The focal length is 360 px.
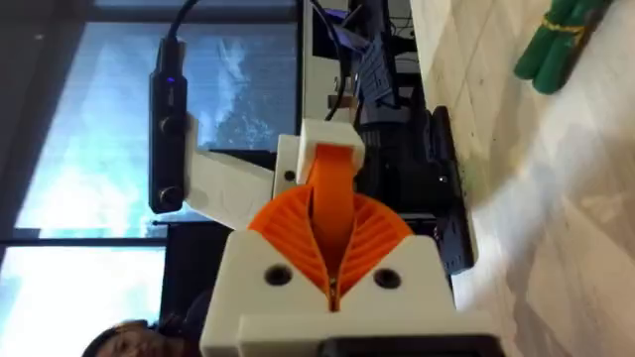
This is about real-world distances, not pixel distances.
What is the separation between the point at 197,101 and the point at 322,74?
2.316 feet

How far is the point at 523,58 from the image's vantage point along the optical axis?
0.749ft

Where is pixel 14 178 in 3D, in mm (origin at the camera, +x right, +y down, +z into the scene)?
(-1525, 28, 1797)

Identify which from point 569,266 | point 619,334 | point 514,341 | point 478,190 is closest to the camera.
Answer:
point 619,334

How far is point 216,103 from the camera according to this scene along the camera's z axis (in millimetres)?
1909

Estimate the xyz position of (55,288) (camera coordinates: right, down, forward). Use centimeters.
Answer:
(-122.9, 53.0, 166.9)

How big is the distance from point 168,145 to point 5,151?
2106 millimetres

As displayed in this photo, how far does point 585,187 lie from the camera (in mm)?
213

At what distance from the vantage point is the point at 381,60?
28.13 inches

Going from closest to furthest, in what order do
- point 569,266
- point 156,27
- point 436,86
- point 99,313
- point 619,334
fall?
point 619,334, point 569,266, point 436,86, point 99,313, point 156,27

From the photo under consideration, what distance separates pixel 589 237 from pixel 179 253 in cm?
133.7

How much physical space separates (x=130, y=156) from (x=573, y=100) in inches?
76.20

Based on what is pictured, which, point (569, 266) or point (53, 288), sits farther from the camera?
point (53, 288)

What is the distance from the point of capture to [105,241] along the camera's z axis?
5.614ft

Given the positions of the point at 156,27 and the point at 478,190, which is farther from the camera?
the point at 156,27

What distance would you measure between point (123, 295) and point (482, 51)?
5.970 feet

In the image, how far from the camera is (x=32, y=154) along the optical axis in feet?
5.972

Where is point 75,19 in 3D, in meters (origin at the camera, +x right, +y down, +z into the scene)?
(-1.350, -0.848, 1.989)

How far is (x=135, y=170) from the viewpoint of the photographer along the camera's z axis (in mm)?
1792

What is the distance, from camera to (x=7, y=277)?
5.518 ft

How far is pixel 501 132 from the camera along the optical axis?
30.5cm

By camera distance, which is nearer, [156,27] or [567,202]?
[567,202]

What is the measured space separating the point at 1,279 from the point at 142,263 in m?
0.653
